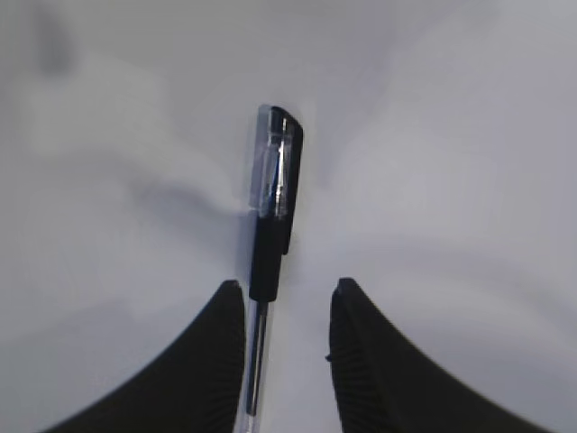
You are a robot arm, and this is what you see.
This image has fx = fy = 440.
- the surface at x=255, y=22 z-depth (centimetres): 14.9
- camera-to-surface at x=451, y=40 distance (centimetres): 15.8
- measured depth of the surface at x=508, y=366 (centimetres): 18.3
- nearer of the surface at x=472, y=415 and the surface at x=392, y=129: surface at x=472, y=415
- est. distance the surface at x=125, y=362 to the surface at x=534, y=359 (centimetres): 16.3
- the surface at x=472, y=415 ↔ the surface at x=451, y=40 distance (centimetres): 13.3
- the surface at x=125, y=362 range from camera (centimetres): 16.3
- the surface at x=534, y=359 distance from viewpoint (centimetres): 18.5
